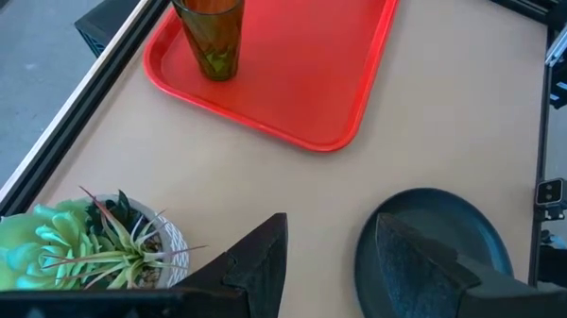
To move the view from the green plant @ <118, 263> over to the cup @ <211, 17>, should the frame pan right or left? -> Right.
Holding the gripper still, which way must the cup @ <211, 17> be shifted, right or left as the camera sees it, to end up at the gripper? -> Right.
